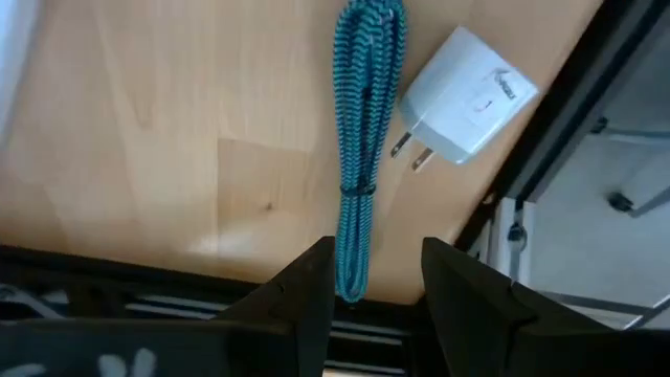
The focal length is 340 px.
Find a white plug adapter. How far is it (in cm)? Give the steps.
Position in the image: (466, 94)
Edge pixels: (416, 80), (488, 142)
Size in the image = sqrt((488 - 416)**2 + (142 - 80)**2) = 95 px
Actual size ~ 3.5 cm
Distance = focal length * actual size / size in the image = 340 * 3.5 / 95 = 12.5 cm
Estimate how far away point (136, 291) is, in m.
0.20
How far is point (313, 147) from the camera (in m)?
0.16
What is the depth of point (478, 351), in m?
0.07
